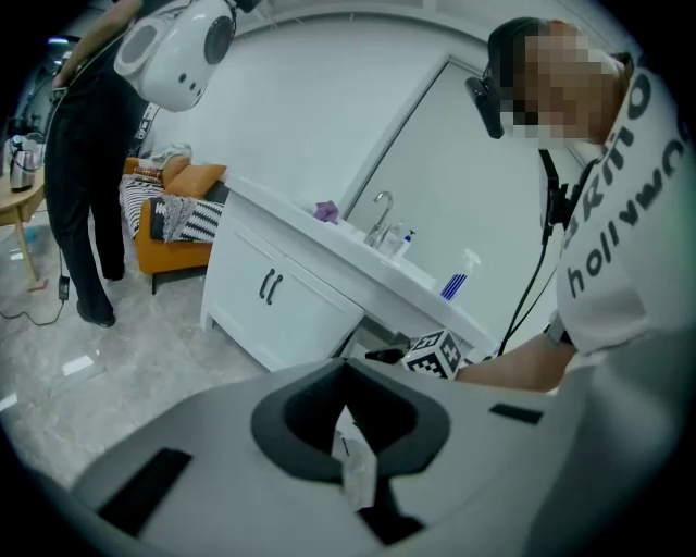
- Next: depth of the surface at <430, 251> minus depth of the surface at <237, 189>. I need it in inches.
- 20.3 inches
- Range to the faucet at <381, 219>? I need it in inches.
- 30.2 inches
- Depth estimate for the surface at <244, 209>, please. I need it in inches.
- 19.5 inches
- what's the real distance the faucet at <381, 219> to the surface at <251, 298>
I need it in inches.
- 26.4 inches
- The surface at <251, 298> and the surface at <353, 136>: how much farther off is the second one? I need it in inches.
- 8.4 inches
